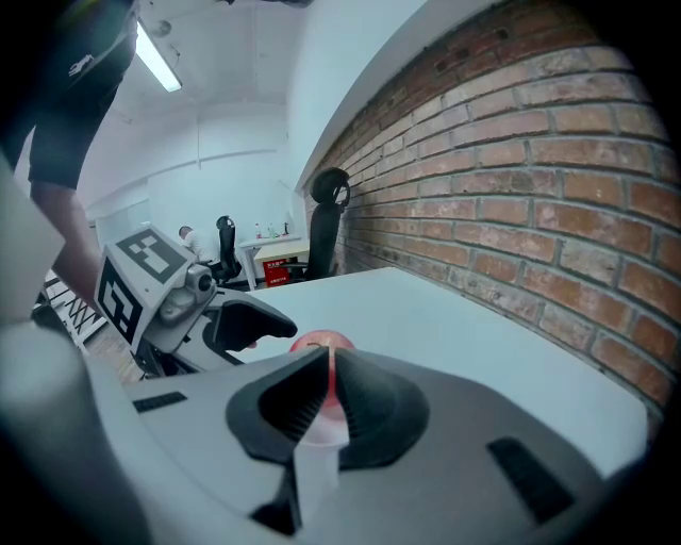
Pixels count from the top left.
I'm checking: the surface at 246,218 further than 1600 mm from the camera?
yes
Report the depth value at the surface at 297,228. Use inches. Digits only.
87.9
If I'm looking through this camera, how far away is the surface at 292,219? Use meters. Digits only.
2.208
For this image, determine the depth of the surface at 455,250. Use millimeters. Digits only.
350
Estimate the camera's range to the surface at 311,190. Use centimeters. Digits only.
60.4
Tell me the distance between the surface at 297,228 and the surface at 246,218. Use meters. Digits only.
0.731
